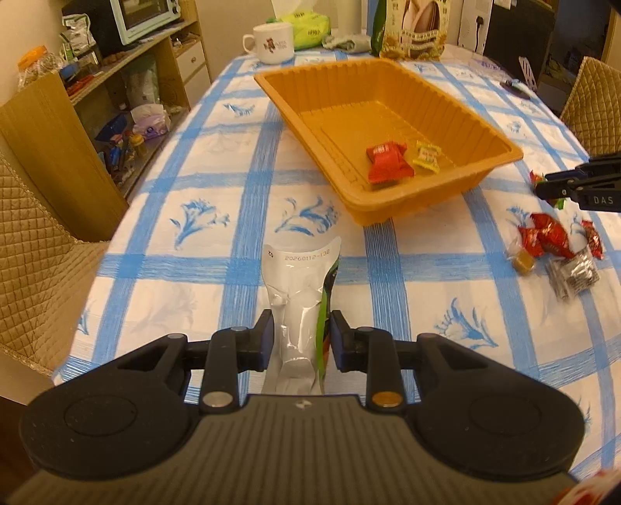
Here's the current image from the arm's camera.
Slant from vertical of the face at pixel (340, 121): 89°
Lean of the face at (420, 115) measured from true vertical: 17°
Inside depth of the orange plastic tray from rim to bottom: 2.5 inches
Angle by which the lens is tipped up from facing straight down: 34°
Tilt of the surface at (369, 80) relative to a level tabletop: 73°
